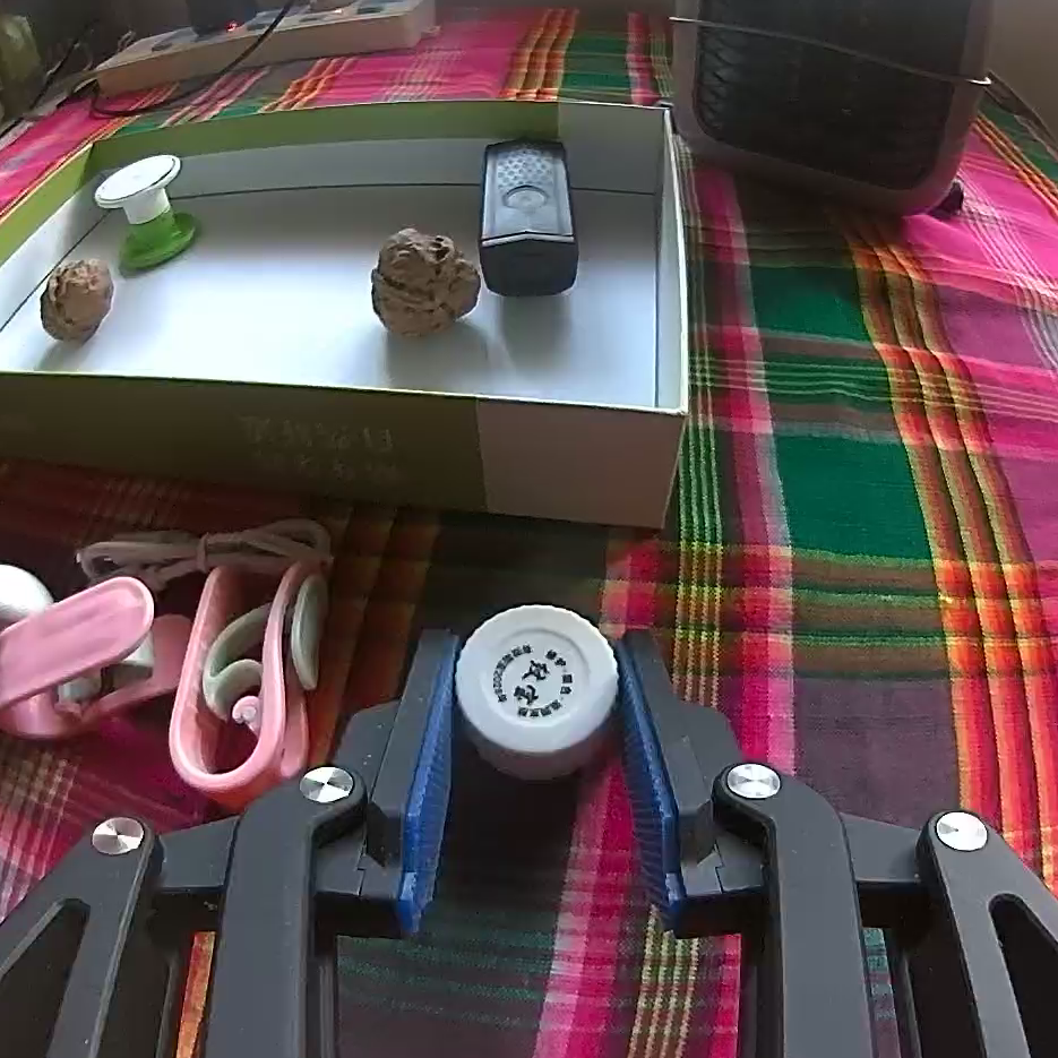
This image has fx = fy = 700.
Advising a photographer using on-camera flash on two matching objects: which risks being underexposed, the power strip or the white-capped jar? the power strip
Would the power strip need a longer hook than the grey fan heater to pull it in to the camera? yes
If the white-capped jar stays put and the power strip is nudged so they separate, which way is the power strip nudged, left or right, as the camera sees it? left
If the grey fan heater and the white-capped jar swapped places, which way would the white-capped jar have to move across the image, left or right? right
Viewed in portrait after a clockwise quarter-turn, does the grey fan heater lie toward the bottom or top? bottom
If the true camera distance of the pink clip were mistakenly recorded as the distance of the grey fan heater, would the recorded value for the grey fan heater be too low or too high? too low
